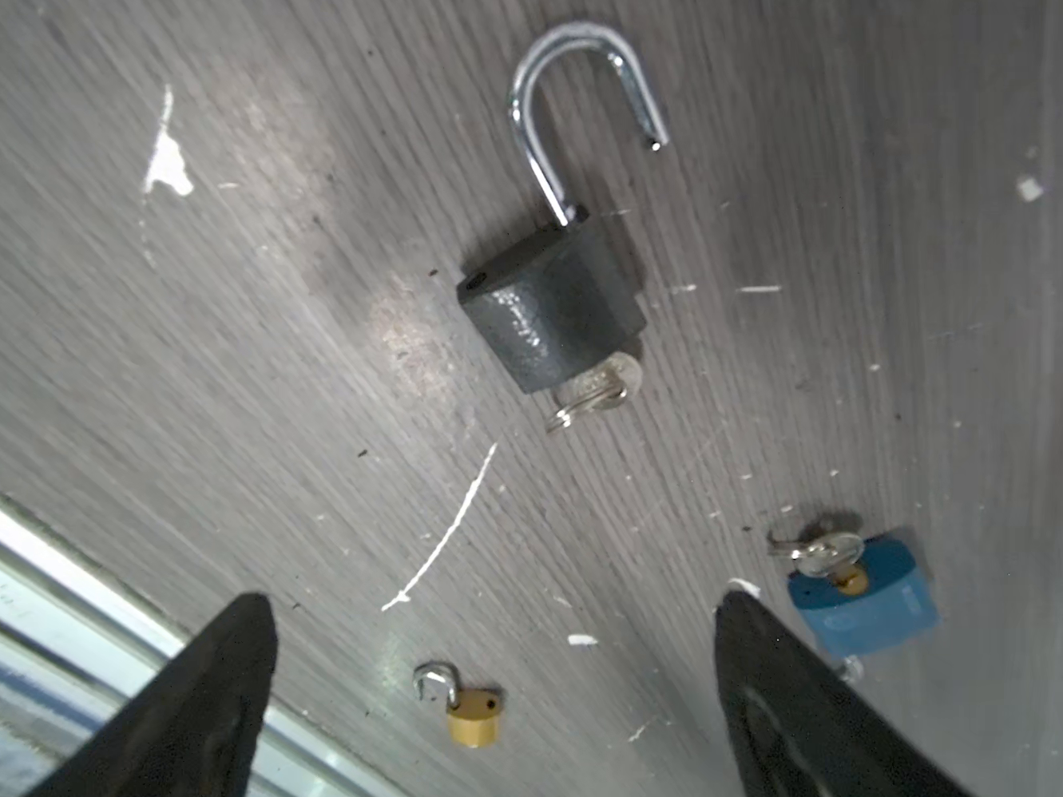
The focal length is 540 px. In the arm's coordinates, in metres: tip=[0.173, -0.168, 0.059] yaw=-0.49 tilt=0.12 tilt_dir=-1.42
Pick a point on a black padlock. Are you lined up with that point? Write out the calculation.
Black padlock: at (553, 311)
Going straight down, the gripper lands at: (466, 411)
Error right in the image: about 0.018 m
Error up in the image: about 0.036 m
Image right, in the arm's axes = (cos(yaw), sin(yaw)) = (cos(-0.49), sin(-0.49)) = (0.882, -0.471)
Image up, in the arm's axes = (-sin(yaw), cos(yaw)) = (0.471, 0.882)
Move = error right * image right + error up * image up = 0.018 * (0.882, -0.471) + 0.036 * (0.471, 0.882) = (0.033, 0.023) m
Target = tip + move = (0.173, -0.168) + (0.033, 0.023) = (0.206, -0.145) m
Distance to move = sqrt(0.033^2 + 0.023^2) = 0.040 m
Lined up (within 0.02 m)? 0.040 >= 0.02, so no
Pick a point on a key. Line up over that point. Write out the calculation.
Key: at (596, 390)
Going straight down, the gripper lands at: (466, 411)
Error right in the image: about 0.034 m
Error up in the image: about 0.007 m
Image right, in the arm's axes = (cos(yaw), sin(yaw)) = (cos(-0.49), sin(-0.49)) = (0.882, -0.471)
Image up, in the arm's axes = (-sin(yaw), cos(yaw)) = (0.471, 0.882)
Move = error right * image right + error up * image up = 0.034 * (0.882, -0.471) + 0.007 * (0.471, 0.882) = (0.033, -0.010) m
Target = tip + move = (0.173, -0.168) + (0.033, -0.010) = (0.206, -0.178) m
Distance to move = sqrt(0.033^2 + (-0.010)^2) = 0.034 m
Lined up before the move (within 0.02 m)? 0.034 >= 0.02, so no
